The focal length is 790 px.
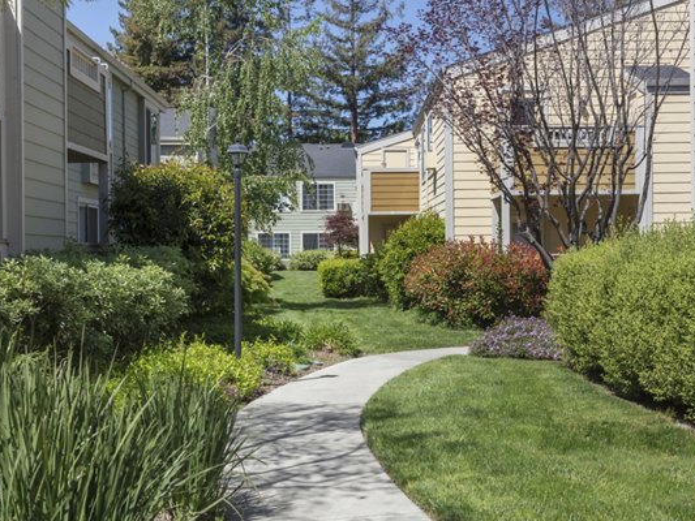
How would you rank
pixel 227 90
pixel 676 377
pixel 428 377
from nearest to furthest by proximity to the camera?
pixel 676 377
pixel 428 377
pixel 227 90

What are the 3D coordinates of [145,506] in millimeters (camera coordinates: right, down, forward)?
(-863, 1049, 3396)

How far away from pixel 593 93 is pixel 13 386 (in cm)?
1238

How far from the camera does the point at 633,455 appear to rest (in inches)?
240

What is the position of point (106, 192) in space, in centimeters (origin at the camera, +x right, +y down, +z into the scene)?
(-409, -116, 1351)

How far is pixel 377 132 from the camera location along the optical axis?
173 ft

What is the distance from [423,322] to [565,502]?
1165cm

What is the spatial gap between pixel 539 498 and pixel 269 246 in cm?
4123

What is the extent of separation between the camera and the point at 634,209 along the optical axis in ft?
58.4

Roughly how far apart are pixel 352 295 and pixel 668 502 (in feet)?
65.8

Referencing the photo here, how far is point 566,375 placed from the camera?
388 inches

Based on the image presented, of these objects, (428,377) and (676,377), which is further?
(428,377)

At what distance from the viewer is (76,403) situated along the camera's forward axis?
3.49m

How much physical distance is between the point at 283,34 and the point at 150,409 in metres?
19.2

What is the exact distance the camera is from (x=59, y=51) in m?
11.0

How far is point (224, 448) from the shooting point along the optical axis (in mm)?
4880

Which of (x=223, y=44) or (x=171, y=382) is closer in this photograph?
(x=171, y=382)

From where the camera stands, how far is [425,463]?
5.90 metres

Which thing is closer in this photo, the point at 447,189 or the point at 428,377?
the point at 428,377

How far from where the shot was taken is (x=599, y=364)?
880 cm

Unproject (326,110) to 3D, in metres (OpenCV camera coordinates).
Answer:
(-1.35, -9.80, 51.51)

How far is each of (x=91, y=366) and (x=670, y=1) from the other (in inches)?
429

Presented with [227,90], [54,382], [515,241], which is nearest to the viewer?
[54,382]
